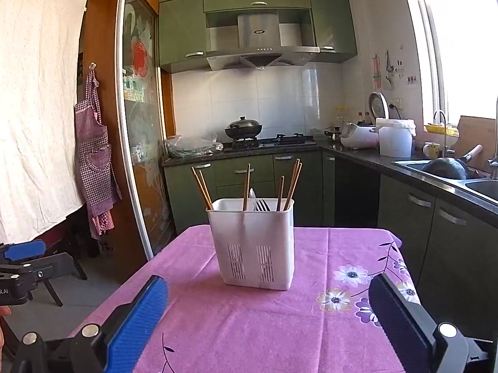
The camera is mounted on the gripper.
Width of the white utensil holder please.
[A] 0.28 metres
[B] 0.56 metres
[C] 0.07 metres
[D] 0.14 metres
D
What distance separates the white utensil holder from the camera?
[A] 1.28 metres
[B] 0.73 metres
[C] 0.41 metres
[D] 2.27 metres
C
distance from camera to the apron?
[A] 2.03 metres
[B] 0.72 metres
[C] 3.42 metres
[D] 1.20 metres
D
